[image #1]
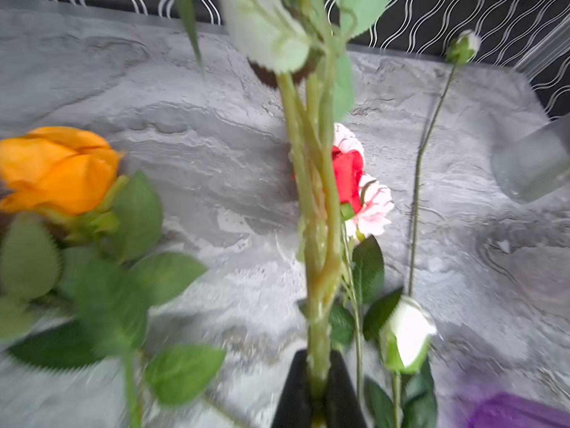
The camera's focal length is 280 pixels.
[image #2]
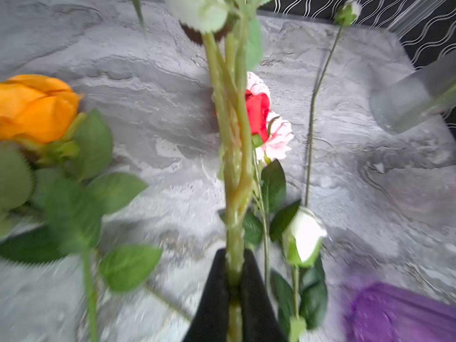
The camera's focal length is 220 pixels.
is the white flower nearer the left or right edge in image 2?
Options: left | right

right

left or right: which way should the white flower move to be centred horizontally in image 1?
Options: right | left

left

